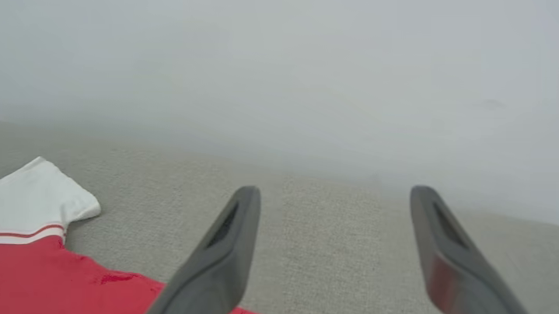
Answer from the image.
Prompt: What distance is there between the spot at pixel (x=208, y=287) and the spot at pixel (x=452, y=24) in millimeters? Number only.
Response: 490

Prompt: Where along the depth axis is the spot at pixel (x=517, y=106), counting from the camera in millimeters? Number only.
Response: 477

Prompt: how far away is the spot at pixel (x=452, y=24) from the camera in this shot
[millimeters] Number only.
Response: 462

